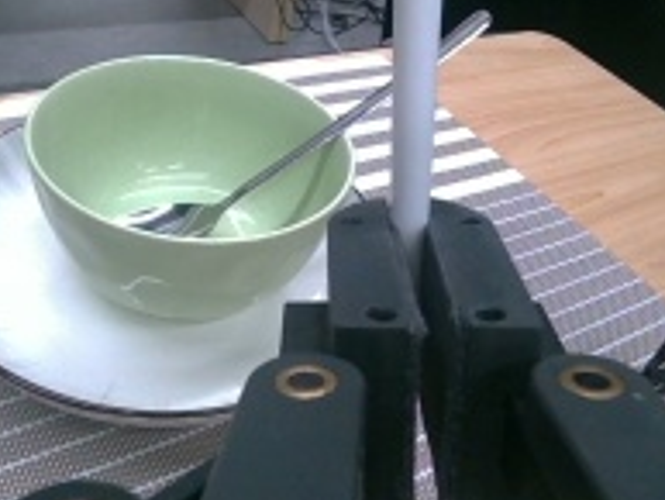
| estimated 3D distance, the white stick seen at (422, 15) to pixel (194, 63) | 24.4 cm |
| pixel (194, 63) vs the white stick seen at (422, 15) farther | pixel (194, 63) |
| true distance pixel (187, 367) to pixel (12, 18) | 154.2 cm |
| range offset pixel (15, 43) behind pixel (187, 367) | 122.2 cm |
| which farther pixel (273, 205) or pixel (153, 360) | pixel (273, 205) |
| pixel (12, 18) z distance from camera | 157.5 cm |
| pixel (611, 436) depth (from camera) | 6.5 cm |
